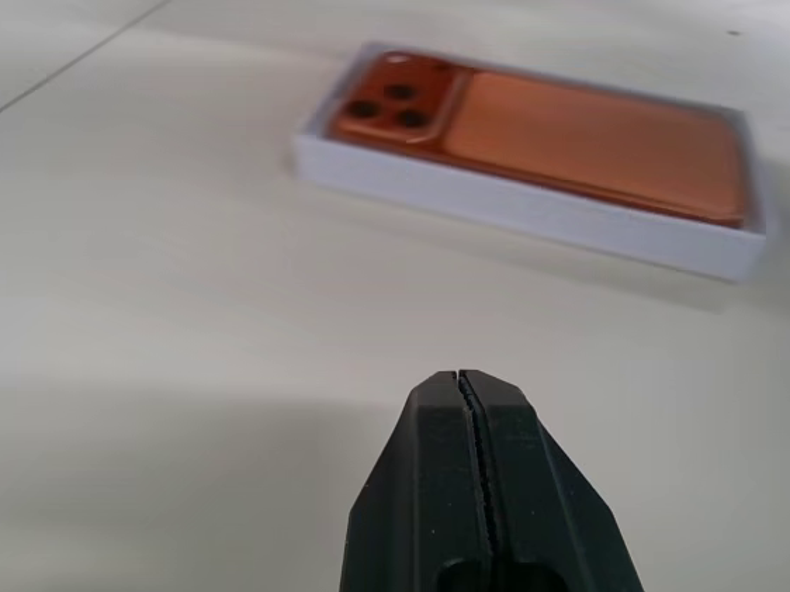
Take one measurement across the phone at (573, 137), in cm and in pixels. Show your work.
True size ~ 15.6 cm
Edge pixels: (352, 87), (744, 176)
Size in the image = sqrt((744 - 352)**2 + (176 - 87)**2) = 402 px
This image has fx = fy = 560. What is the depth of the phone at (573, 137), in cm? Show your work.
Depth = focal length * true size / size in the image = 560 * 15.6 / 402 = 21.7 cm
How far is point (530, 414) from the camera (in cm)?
7.5
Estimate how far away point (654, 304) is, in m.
0.190
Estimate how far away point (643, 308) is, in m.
0.188
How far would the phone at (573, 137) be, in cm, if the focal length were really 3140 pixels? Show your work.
Depth = focal length * true size / size in the image = 3140 * 15.6 / 402 = 121.9 cm
